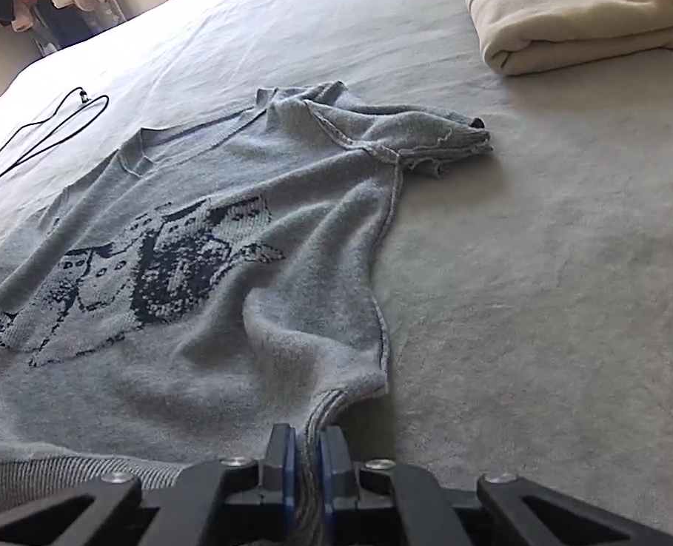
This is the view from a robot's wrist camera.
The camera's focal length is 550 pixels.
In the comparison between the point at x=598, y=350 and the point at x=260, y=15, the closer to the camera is the point at x=598, y=350.
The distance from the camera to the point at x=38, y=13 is 2284 millimeters.
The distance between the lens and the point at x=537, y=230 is 297 millimeters.
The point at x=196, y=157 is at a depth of 532 millimeters.
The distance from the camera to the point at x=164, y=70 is 866 millimeters.
